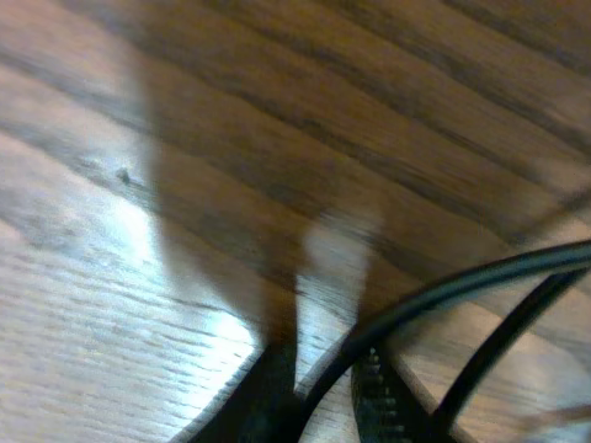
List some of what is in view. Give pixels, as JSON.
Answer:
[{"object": "black cable", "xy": [517, 266]}]

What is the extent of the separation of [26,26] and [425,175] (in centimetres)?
7.0

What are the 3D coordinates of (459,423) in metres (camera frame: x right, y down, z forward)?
(0.046, 0.057, 0.109)

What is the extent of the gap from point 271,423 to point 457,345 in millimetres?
49

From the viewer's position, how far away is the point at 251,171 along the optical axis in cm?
7.4

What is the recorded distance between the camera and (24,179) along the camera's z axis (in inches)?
2.96

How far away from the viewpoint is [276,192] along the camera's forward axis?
76mm

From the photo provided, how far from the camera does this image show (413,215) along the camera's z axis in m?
0.079

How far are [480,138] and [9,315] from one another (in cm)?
10.4

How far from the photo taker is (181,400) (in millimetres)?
102

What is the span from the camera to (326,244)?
8.2 centimetres

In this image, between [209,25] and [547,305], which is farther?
[547,305]

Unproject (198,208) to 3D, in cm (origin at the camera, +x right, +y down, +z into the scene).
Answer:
(-1.8, -0.2, 7.8)

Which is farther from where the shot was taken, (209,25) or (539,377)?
(539,377)

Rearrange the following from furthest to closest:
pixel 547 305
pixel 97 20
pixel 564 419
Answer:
pixel 564 419
pixel 547 305
pixel 97 20

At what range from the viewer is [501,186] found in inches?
3.00

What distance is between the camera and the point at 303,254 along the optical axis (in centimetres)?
8.3

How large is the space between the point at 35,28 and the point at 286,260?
0.057 meters
